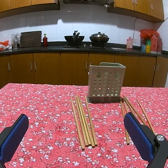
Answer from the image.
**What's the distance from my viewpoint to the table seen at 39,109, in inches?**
14.2 in

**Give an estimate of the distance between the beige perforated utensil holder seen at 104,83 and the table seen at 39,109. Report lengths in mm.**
246 mm

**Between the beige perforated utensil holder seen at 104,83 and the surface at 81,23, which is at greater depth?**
the surface at 81,23

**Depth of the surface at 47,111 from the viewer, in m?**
0.360 m

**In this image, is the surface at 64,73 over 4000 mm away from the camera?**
no

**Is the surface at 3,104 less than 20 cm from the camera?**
no

